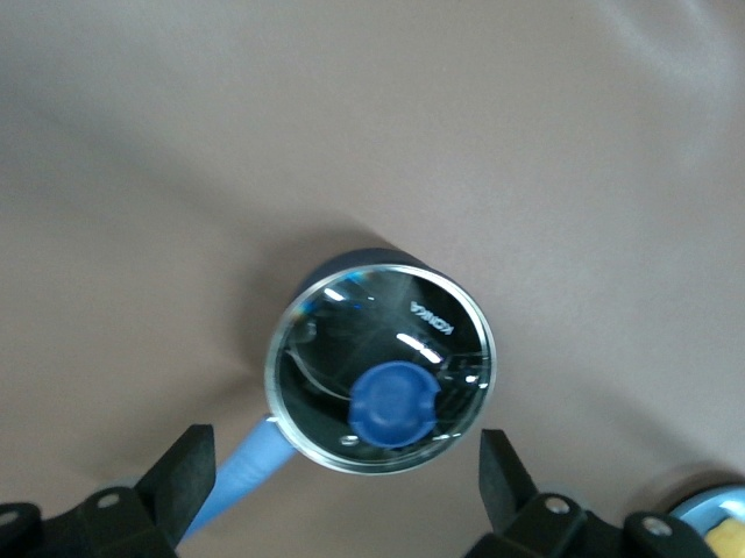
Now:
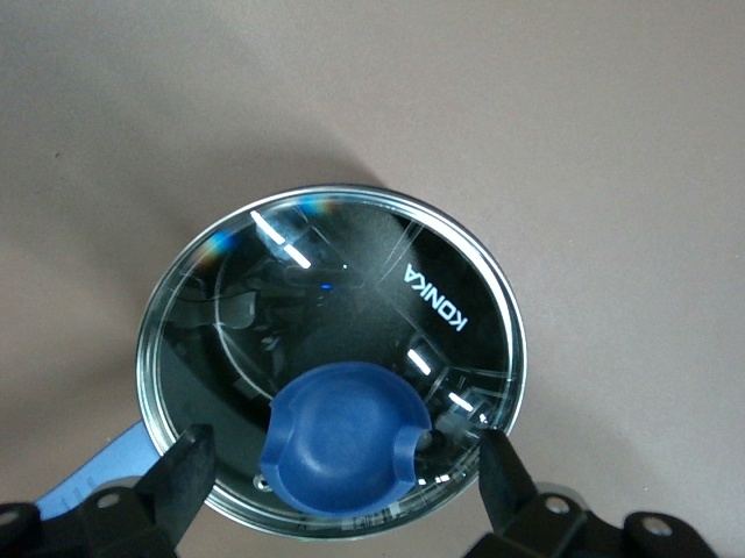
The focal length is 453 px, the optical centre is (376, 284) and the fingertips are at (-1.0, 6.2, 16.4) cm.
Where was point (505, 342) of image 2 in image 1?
[477, 337]
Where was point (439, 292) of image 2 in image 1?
[434, 314]
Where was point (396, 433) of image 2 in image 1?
[420, 396]
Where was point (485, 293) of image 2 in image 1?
[461, 310]
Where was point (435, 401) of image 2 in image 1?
[443, 377]
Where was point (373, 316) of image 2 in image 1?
[397, 332]
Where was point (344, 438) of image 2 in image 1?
[393, 403]
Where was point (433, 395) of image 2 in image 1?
[441, 374]
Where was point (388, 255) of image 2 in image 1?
[400, 294]
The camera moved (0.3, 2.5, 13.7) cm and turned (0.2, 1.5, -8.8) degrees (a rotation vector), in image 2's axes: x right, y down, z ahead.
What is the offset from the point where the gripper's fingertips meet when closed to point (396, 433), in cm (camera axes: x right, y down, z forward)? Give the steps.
Match in image 1: (420, 396)
Lens distortion: small
Corrected for the turn = (420, 396) rotated by (-0.2, -1.5, 8.8) degrees = (390, 402)
Disparity in y = 402 - 433 = -31 px
Pixels from centre = 402 - 284 = 118 px
Depth = (focal length * move down - pixels from centre * move ahead) / disparity = (453 * 2.5 - 118 * 13.7) / (-31) = (1132.5 - 1616.6) / (-31) = -484.1 / (-31) = 15.6 cm
Right of the camera = (x - centre x) * depth / focal length = (396 - 376) * 15.6 / 453 = 0.7 cm
Down from the camera = (y - centre y) * depth / focal length = (433 - 284) * 15.6 / 453 = 5.1 cm
From the fingertips = (right, down, depth) - fingertips = (0.7, 5.1, 15.6) - (-1.0, 6.2, 16.4) = (1.7, -1.1, -0.8) cm
Between the fingers? maybe
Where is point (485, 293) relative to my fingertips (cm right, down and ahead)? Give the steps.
Match in image 1: (461, 310)
Lens distortion: small
Corrected for the turn = (461, 310) rotated by (-0.2, -1.5, 8.8) degrees = (444, 323)
Disparity in x = 444 - 485 = -41 px
Pixels from centre = 444 - 376 = 68 px
Depth = (focal length * move right - pixels from centre * move ahead) / disparity = (453 * 0.3 - 68 * 13.7) / (-41) = (135.9 - 931.6) / (-41) = -795.7 / (-41) = 19.4 cm
Right of the camera = (x - centre x) * depth / focal length = (485 - 376) * 19.4 / 453 = 4.7 cm
Down from the camera = (y - centre y) * depth / focal length = (293 - 284) * 19.4 / 453 = 0.4 cm
From the fingertips = (right, down, depth) - fingertips = (4.7, 0.4, 19.4) - (-1.0, 6.2, 16.4) = (5.7, -5.8, 3.0) cm
Between the fingers? no
